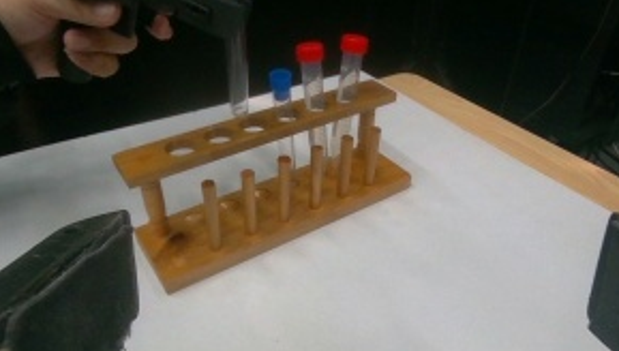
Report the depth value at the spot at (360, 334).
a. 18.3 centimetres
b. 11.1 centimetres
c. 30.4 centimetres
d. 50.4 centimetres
c. 30.4 centimetres
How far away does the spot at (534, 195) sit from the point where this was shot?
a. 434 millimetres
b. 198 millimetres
a. 434 millimetres
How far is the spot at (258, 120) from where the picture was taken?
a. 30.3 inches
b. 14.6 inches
b. 14.6 inches
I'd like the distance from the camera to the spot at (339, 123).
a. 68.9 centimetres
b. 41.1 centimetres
b. 41.1 centimetres
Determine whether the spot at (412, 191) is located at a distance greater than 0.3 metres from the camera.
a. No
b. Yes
b. Yes
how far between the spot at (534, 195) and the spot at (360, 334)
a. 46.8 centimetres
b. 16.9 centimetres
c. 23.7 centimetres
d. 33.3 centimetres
c. 23.7 centimetres
